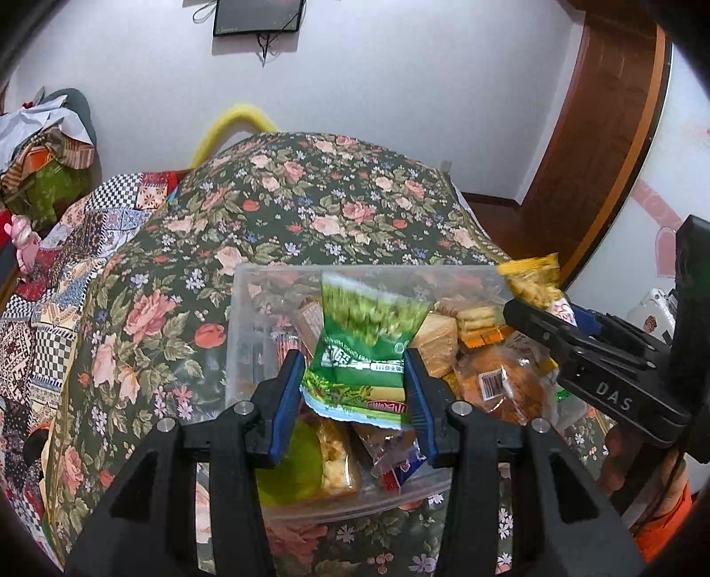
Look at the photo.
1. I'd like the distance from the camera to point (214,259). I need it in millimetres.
Depth: 286 millimetres.
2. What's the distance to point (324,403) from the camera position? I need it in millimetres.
102 millimetres or so.
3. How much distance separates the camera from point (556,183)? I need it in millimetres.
It's about 1501 millimetres away.
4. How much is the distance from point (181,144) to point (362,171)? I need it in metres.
Best guess: 1.146 metres.
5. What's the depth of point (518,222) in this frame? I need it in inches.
Depth: 74.5 inches.
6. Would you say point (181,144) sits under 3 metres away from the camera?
Yep.
